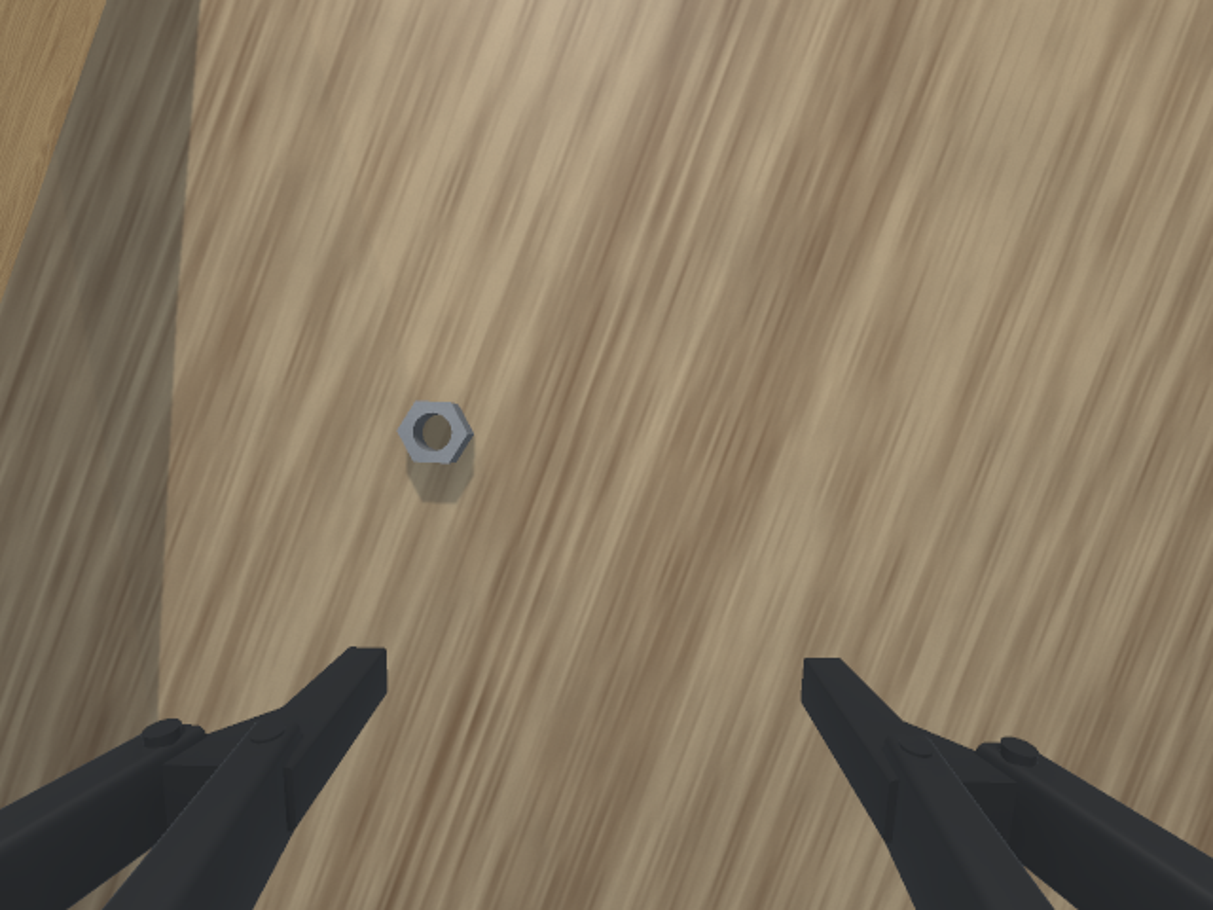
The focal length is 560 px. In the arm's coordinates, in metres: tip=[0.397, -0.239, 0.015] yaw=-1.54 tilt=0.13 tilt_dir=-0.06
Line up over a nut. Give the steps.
Nut: pixel (416, 431)
Where the gripper would land: (595, 580)
Error right in the picture ≈ -0.060 m
Error up in the picture ≈ 0.049 m
Picture right, in the arm's axes = (cos(yaw), sin(yaw)) = (cos(-1.54), sin(-1.54)) = (0.031, -1.000)
Picture up, in the arm's axes = (-sin(yaw), cos(yaw)) = (1.000, 0.031)
Move = error right × picture right + error up × picture up = -0.060 × (0.031, -1.000) + 0.049 × (1.000, 0.031) = (0.047, 0.062) m
Target = tip + move = (0.397, -0.239) + (0.047, 0.062) = (0.444, -0.177) m
Distance to move = √(0.047² + 0.062²) = 0.078 m
Lined up already (within 0.02 m)? 0.078 ≥ 0.02, so no
